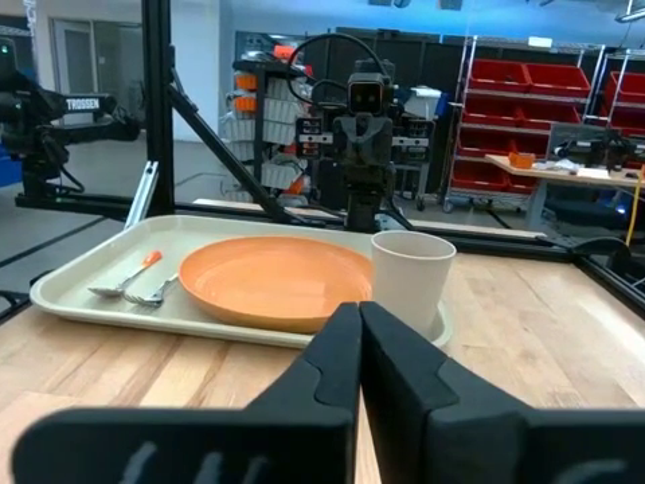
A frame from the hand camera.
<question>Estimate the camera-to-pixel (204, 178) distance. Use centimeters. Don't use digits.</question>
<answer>Three hundred sixty centimetres.</answer>
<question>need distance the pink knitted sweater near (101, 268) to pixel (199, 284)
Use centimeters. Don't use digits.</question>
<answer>Can't see any pink knitted sweater.</answer>
